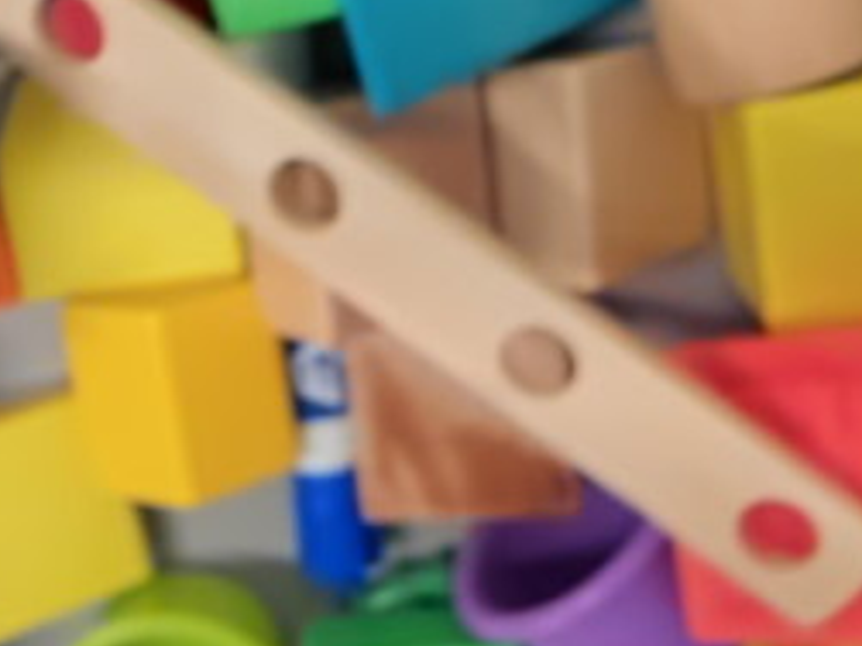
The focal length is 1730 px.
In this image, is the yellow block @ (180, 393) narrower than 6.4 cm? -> yes
